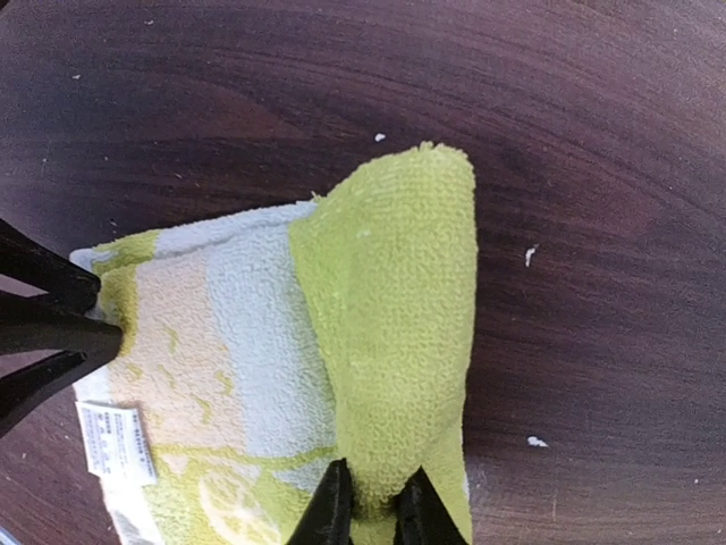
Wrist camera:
Where would you grab the white label at (x=117, y=453), its left or right side, to pull it in toward the middle of the image? Answer in JSON. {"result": "right"}
Measuring the gap starting at the gripper and ending at the white label at (x=117, y=453), which direction would the ruler point, from the camera's view, right or left? Answer in JSON. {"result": "left"}
